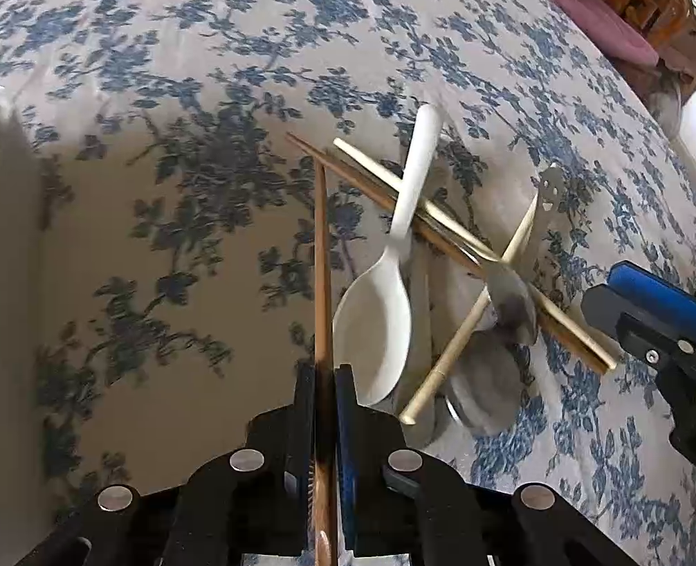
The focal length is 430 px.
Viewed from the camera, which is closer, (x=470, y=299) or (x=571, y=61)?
(x=470, y=299)

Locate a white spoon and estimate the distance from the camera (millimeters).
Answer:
(385, 299), 176 millimeters

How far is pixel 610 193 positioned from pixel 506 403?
0.672ft

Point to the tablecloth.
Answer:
[202,30]

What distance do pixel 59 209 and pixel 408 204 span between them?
6.49 inches

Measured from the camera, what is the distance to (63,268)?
15.7 centimetres

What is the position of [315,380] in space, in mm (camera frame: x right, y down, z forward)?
(-9, 27, 114)

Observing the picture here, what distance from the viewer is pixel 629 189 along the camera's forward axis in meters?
0.28

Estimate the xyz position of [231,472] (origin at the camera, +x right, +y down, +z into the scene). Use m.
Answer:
(-0.022, 0.036, 0.074)

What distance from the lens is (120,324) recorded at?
0.15 m

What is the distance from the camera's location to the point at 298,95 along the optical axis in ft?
0.77

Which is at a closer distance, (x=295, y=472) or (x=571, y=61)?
(x=295, y=472)

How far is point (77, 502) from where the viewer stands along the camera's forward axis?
12.1 cm

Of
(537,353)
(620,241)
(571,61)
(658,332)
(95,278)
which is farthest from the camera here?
(571,61)

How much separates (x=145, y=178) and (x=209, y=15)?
6.27 inches

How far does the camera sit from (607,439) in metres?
0.19

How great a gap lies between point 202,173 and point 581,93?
0.35 metres

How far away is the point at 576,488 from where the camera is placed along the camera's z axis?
6.71 inches

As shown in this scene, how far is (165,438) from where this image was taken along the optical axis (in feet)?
0.47

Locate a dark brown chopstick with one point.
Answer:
(321, 286)
